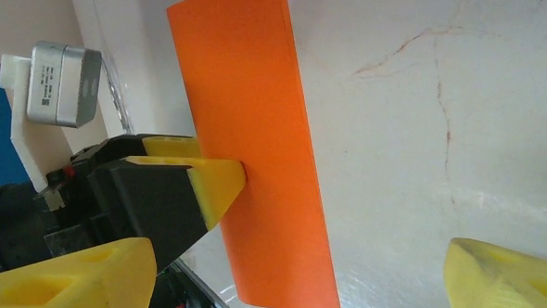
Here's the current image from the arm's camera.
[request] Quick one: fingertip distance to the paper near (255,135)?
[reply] 5 in.
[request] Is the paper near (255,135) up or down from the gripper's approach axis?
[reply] Down.
